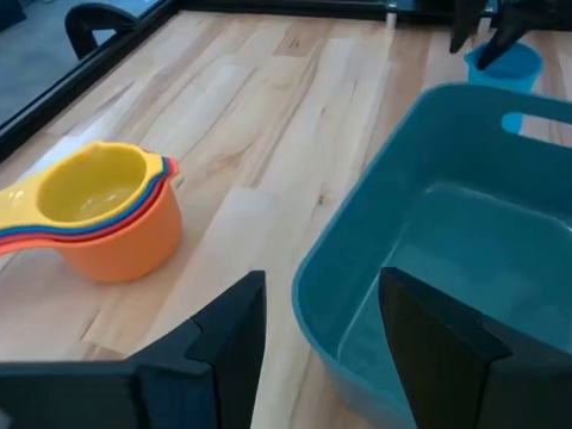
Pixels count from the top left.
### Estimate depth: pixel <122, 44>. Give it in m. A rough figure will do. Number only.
0.50

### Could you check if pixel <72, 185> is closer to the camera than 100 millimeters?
no

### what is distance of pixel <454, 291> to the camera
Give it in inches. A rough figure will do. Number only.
9

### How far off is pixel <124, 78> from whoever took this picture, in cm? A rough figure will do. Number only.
46

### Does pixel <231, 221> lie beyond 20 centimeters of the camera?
yes

